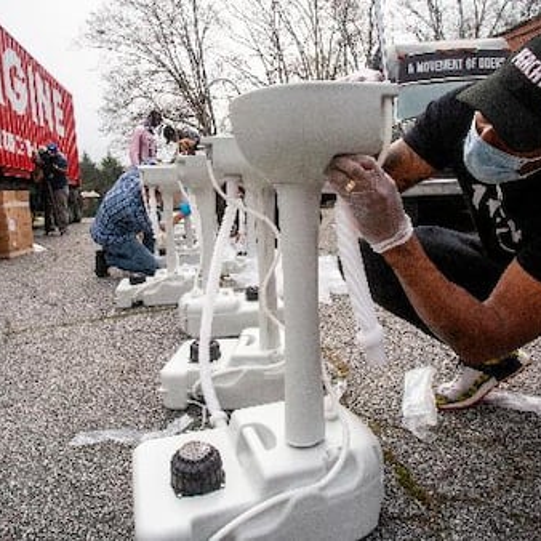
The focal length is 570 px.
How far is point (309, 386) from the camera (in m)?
1.20
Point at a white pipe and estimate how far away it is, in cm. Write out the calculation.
Position in the image: (301, 314)
Endpoints: (298, 186), (304, 445)
Size in pixels = √((304 - 298)² + (445 - 186)²) = 259 px
Real size ≈ 53.9 cm
Depth = focal length × real size / size in pixels = 570 × 53.9 / 259 = 118.6 cm
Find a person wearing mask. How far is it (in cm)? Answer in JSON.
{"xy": [540, 250], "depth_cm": 127.8}
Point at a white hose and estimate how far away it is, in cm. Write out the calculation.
Position in the image: (207, 327)
Endpoints: (213, 423), (226, 212)
Size in pixels = √((226 - 213)² + (423 - 212)²) = 211 px
Real size ≈ 52.9 cm
Depth = focal length × real size / size in pixels = 570 × 52.9 / 211 = 142.9 cm
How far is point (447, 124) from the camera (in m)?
1.63
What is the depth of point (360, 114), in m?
1.01
